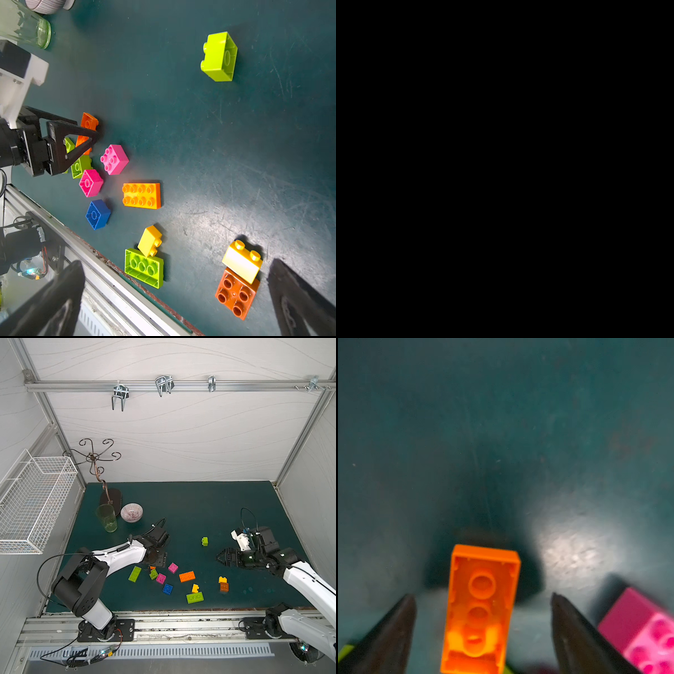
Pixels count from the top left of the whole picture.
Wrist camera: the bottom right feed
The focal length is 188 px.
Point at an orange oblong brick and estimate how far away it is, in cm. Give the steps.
Location: (480, 608)
Edges: (447, 608), (511, 614)
Span in pixels = sqrt((511 - 447)**2 + (614 - 608)**2) = 64 px
Real span ~ 3.0 cm
Distance = focal length * real span / span in pixels = 188 * 3.0 / 64 = 8.8 cm
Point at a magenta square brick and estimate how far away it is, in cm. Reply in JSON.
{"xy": [648, 631], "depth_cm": 8.7}
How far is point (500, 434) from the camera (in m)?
0.087
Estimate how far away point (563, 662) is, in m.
0.083
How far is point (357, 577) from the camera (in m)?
0.100
